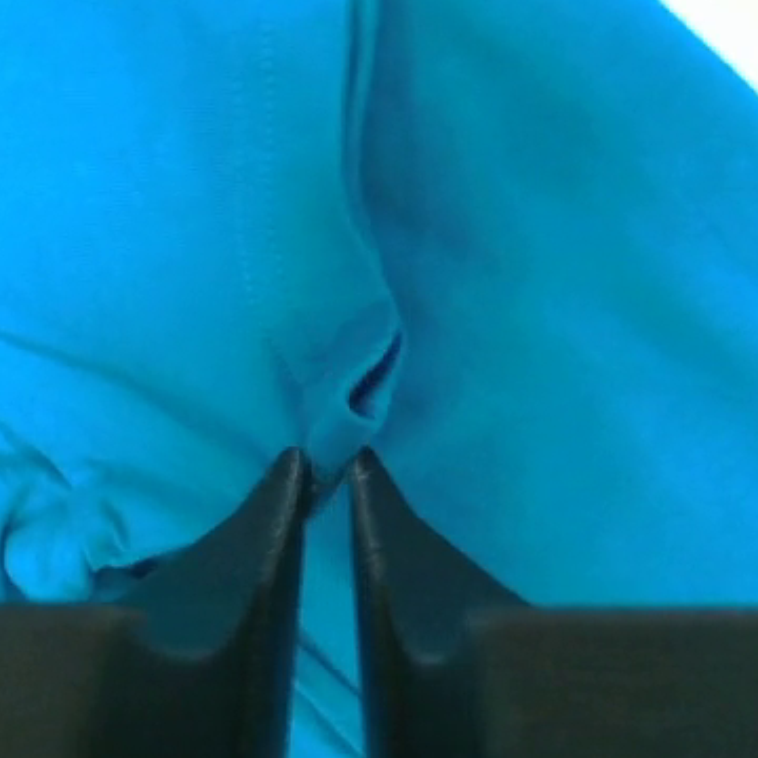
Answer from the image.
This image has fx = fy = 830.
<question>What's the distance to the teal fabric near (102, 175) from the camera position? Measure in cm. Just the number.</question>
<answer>15.7</answer>
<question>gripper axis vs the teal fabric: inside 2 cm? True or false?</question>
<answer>False.</answer>
